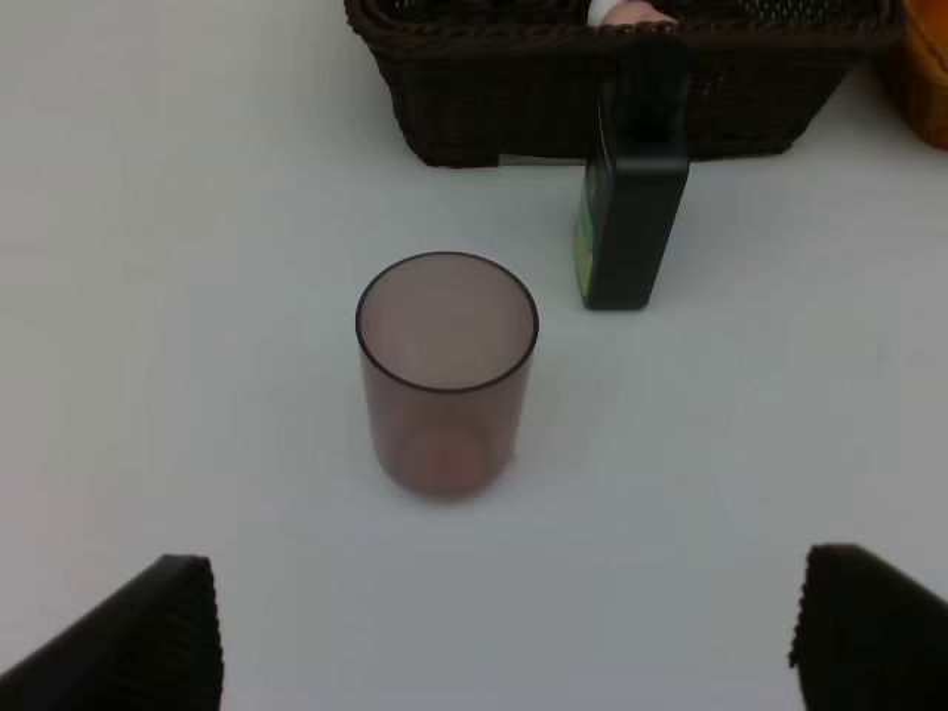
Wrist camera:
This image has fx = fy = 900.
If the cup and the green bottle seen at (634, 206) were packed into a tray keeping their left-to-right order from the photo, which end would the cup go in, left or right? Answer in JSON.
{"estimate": "left"}

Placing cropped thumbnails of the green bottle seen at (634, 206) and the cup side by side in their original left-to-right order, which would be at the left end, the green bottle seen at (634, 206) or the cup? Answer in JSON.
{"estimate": "the cup"}

